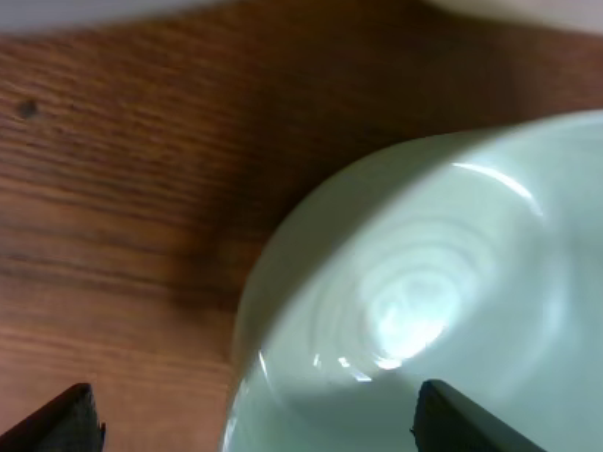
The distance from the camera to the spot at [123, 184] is 10.1 centimetres.
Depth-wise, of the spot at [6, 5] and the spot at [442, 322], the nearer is the spot at [6, 5].
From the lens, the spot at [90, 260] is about 10.4 centimetres away.
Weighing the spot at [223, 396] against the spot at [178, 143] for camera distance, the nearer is the spot at [178, 143].
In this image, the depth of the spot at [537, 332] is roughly 14.5 centimetres.
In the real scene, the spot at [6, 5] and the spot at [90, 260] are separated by 5.3 centimetres, point to point.
